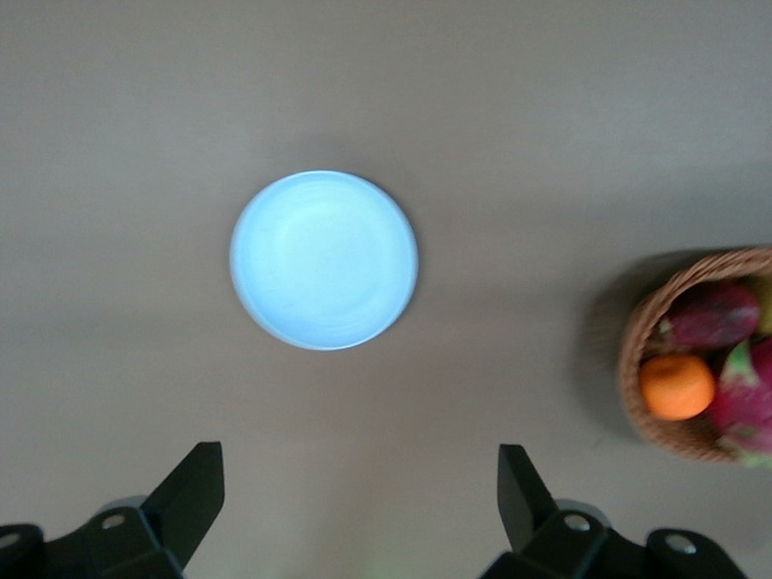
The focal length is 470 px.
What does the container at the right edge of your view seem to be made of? Woven wicker
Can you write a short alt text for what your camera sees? A gripper's two dark fingers face a table holding a light blue plate and a basket of fruit.
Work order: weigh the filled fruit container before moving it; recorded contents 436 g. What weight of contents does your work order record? 436 g
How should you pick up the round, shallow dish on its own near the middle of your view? Grip it gently by the rim
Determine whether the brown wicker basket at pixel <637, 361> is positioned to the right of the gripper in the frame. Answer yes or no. yes
